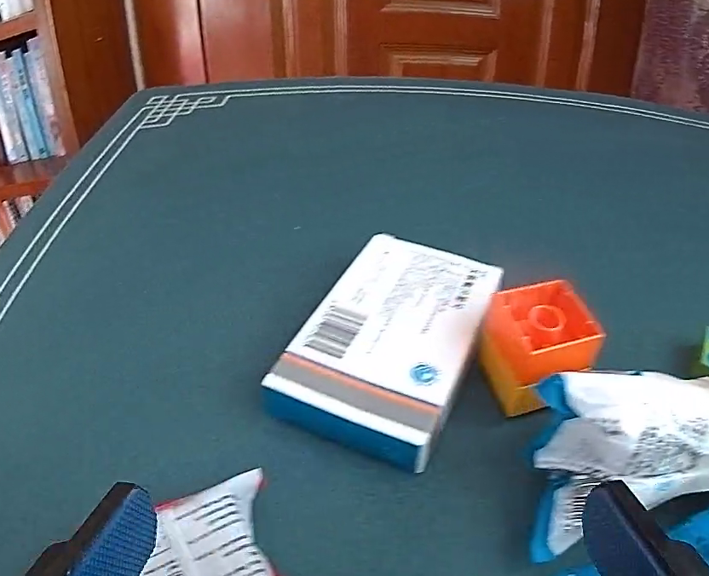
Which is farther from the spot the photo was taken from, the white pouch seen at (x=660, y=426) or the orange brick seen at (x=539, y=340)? The orange brick.
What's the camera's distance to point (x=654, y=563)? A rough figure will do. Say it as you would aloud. Seven centimetres.
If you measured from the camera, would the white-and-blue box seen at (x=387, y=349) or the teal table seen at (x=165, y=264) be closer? The white-and-blue box.
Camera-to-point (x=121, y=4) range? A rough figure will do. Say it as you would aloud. Seventy-two centimetres.
